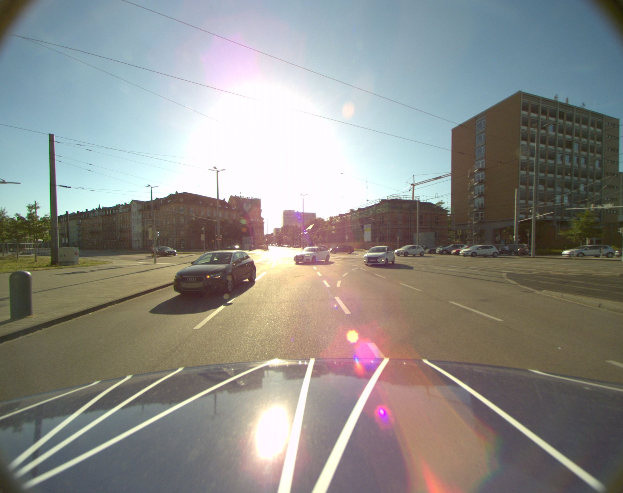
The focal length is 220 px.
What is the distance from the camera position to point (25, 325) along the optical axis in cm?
461

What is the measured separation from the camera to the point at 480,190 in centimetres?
6207

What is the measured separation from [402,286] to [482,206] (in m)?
68.6

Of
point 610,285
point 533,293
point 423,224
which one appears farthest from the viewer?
point 423,224

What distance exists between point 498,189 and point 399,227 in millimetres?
27415

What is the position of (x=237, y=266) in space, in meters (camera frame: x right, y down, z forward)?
(-2.69, 0.64, 7.85)

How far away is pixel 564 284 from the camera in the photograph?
30.6 ft

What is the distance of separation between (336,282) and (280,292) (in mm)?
2834

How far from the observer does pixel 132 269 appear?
52.7 ft

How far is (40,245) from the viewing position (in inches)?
2099

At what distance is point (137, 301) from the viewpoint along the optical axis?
702 centimetres

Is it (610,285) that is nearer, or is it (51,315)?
(51,315)

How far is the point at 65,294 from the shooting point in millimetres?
7994

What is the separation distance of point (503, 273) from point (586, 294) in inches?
222

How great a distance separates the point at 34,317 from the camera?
5195mm

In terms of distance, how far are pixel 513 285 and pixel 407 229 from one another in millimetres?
53051

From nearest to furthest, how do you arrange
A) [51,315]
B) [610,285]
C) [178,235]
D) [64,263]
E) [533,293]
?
[51,315], [533,293], [610,285], [64,263], [178,235]

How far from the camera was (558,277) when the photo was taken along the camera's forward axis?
1119 centimetres

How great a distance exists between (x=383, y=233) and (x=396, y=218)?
5.20m

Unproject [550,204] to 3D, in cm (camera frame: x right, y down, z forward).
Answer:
(6182, -1153, 5696)

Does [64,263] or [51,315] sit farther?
[64,263]

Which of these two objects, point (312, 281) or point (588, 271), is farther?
point (588, 271)

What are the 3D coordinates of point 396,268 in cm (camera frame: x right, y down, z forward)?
(585, 138, 1528)
